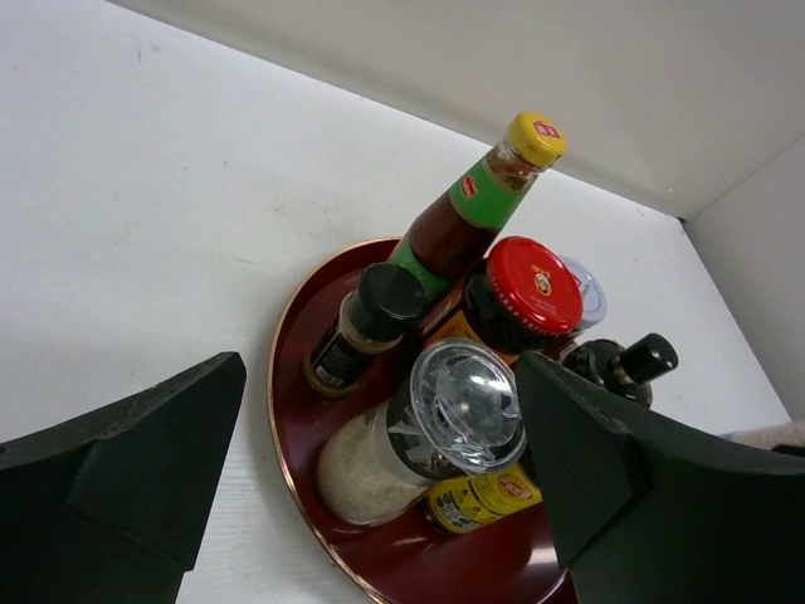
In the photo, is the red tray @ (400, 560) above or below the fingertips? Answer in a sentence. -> The red tray @ (400, 560) appears below the fingertips in the photo.
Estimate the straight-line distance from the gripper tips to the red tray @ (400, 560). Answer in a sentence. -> That's about 20.3 cm.
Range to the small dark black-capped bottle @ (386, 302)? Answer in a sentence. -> That's 26.1 cm.
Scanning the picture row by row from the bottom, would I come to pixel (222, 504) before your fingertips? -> Yes.
